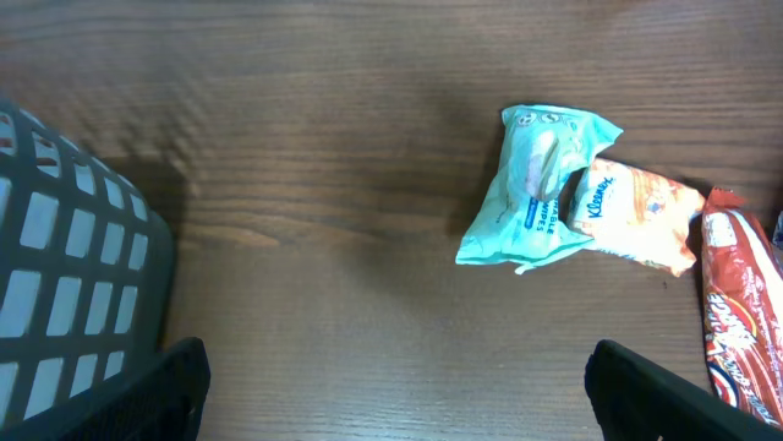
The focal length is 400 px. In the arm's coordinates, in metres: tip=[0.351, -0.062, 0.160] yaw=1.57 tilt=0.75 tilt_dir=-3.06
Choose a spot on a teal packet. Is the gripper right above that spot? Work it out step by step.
Teal packet: pixel (518, 233)
Going straight down, the gripper lands at: (410, 349)
Error right in the picture ≈ 0.062 m
Error up in the picture ≈ 0.064 m
Picture right, in the arm's axes = (cos(yaw), sin(yaw)) = (cos(1.57), sin(1.57)) = (0.001, 1.000)
Picture up, in the arm's axes = (-sin(yaw), cos(yaw)) = (-1.000, 0.001)
Move = error right × picture right + error up × picture up = 0.062 × (0.001, 1.000) + 0.064 × (-1.000, 0.001) = (-0.064, 0.062) m
New position = tip + move = (0.351, -0.062) + (-0.064, 0.062) = (0.287, 0.000) m
Distance to move = √((-0.064)² + 0.062²) = 0.089 m
Lined up (within 0.02 m)? 0.089 ≥ 0.02, so no
